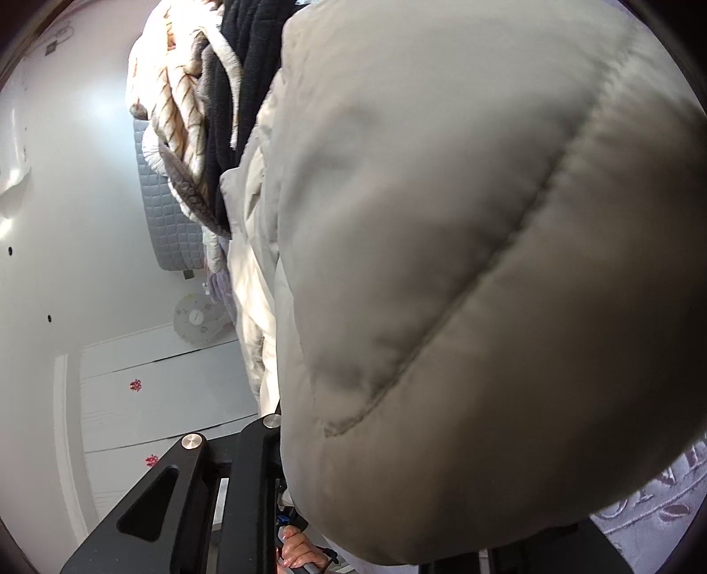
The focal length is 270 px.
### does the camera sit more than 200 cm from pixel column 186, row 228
No.

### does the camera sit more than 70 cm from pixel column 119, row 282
Yes.

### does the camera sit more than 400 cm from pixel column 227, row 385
No.

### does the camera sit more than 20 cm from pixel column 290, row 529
Yes.

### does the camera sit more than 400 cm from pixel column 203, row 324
No.

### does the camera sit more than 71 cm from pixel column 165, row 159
No.

